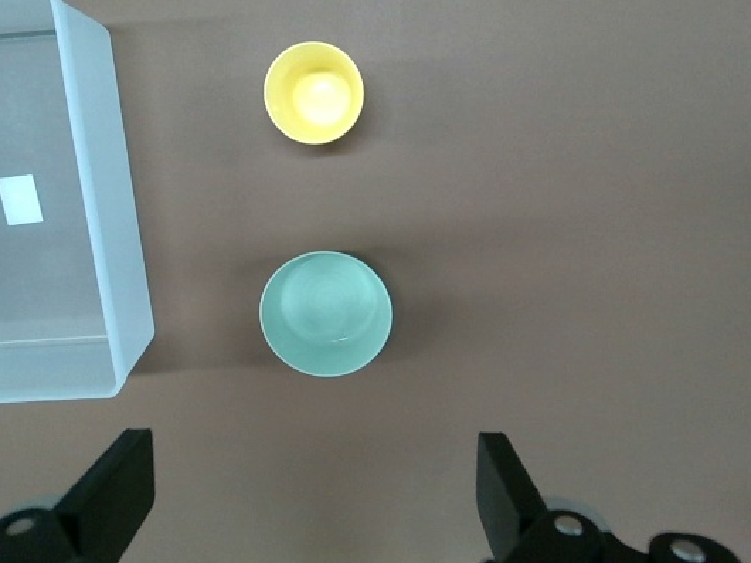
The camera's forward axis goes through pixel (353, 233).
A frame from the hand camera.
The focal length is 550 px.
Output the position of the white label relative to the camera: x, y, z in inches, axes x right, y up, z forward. (-12.7, 1.6, 20.5)
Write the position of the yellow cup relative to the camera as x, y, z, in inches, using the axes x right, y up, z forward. (-1.4, 5.2, 19.3)
